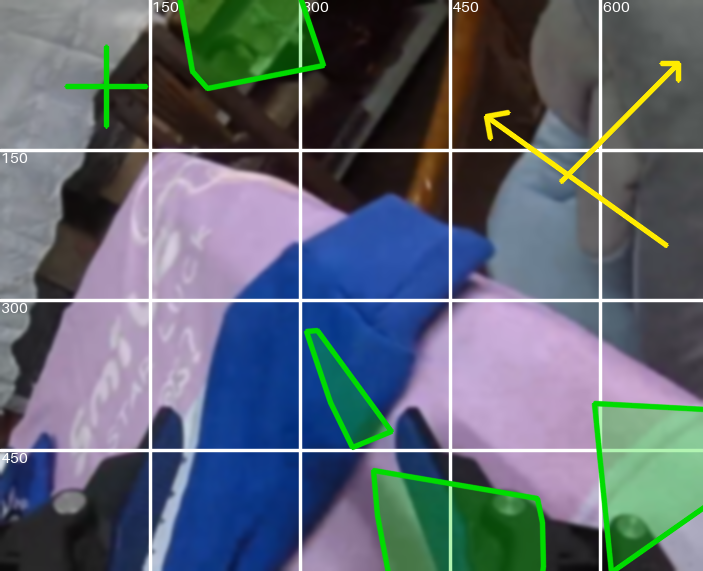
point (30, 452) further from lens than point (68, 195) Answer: nope
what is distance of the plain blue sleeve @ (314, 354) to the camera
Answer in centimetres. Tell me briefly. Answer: Roughly 15.7 cm from the viewpoint.
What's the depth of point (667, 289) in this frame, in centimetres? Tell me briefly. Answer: Somewhere near 15.7 cm.
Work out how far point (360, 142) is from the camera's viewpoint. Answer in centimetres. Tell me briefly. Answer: Depth: 127.4 cm.
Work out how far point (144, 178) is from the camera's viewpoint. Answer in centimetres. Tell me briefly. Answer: 46.3 cm or so.
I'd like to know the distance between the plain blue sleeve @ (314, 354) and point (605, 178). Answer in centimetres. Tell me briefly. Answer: approx 15.9 cm
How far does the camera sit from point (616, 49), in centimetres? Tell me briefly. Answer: 14.8 cm, roughly.
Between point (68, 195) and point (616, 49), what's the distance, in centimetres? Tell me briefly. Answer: Roughly 112.0 cm.
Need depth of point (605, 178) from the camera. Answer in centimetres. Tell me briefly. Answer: It's 18.5 cm away.
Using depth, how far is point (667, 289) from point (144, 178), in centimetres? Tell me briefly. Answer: approx 50.0 cm
